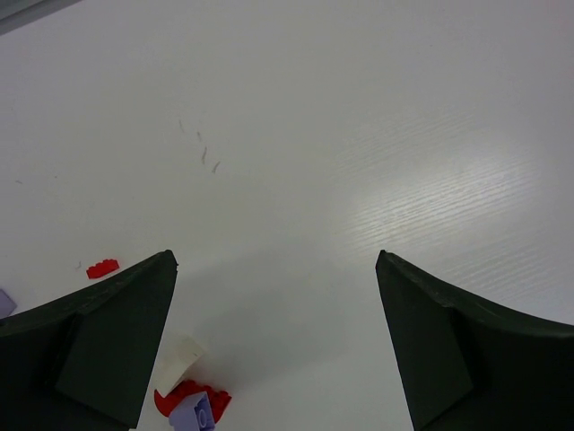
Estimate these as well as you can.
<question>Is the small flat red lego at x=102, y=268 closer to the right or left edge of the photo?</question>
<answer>Left.</answer>
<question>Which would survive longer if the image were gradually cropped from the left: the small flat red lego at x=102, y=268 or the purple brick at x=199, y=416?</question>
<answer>The purple brick.</answer>
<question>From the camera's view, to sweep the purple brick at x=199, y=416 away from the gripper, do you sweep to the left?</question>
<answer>Yes.</answer>
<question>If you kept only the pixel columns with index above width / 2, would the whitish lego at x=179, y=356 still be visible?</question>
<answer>No.</answer>
